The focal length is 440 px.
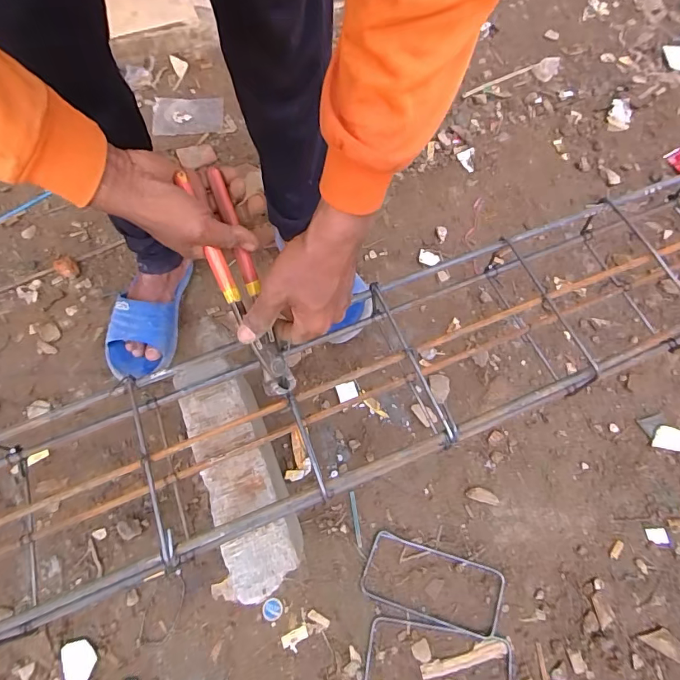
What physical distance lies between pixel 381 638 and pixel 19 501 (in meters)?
0.569

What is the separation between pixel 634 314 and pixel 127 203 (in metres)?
0.834

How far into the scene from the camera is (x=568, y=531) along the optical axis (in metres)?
0.668

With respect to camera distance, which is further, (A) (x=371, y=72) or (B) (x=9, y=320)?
(B) (x=9, y=320)

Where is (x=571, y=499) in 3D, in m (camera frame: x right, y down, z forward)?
(0.359, 0.248, 0.684)

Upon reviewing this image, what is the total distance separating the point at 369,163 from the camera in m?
0.306

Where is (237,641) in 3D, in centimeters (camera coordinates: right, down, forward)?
(-14.2, 41.6, 60.8)

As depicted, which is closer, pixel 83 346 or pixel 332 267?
pixel 332 267

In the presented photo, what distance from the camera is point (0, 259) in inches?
33.07

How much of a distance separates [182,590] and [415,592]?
33.5cm

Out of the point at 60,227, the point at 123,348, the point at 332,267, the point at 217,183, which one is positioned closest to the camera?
the point at 332,267

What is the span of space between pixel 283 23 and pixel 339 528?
64.8 centimetres

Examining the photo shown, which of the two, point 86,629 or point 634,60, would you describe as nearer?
point 86,629

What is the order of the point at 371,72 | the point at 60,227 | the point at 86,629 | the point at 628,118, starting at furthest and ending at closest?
1. the point at 628,118
2. the point at 60,227
3. the point at 86,629
4. the point at 371,72

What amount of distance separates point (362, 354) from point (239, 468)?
334mm

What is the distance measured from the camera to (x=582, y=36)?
3.433 ft

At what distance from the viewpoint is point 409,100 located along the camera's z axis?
28.8 cm

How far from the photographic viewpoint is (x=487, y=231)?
86.8cm

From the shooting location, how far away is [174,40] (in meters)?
0.987

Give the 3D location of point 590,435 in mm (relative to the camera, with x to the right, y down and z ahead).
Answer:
(414, 158, 727)

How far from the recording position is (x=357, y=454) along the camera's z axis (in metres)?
0.714

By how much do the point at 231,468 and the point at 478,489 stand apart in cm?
39.6

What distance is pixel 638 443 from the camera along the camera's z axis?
0.716 m
